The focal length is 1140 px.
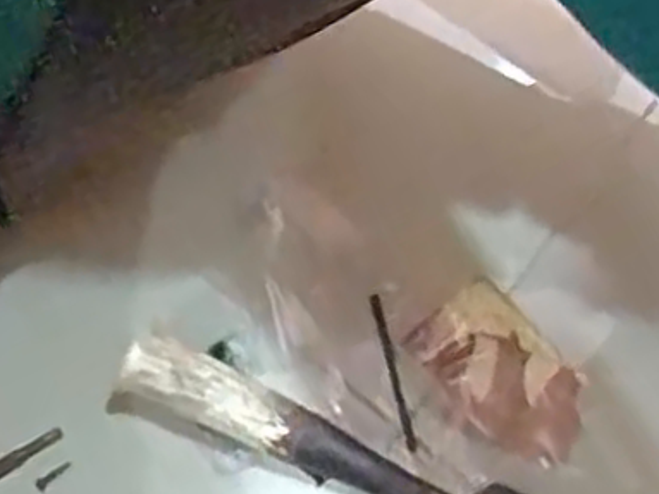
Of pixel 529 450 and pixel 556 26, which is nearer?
pixel 529 450

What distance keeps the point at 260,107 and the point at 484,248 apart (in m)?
0.126

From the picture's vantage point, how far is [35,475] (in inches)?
19.75

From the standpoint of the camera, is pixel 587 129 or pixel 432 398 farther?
pixel 587 129

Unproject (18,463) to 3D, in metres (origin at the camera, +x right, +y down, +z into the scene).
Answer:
(-0.136, 0.095, 0.504)

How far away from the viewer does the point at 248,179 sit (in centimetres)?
53.8

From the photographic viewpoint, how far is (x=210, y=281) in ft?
1.730

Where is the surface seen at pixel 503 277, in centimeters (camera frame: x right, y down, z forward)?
(8.1, 1.4, 52.5)

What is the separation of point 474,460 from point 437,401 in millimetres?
30

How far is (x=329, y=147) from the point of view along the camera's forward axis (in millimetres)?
542

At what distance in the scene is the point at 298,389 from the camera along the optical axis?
1.691 feet

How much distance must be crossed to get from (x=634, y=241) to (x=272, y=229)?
184 mm

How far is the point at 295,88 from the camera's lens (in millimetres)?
547

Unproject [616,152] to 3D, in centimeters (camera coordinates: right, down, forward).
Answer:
(14.6, -4.8, 57.3)

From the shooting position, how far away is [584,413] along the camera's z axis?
50.5cm

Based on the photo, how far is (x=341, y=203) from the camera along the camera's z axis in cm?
53.7

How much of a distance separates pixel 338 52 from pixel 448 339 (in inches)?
6.00

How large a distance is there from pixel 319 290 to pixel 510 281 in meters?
0.089

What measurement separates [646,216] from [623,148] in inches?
1.43

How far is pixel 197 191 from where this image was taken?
0.538 m
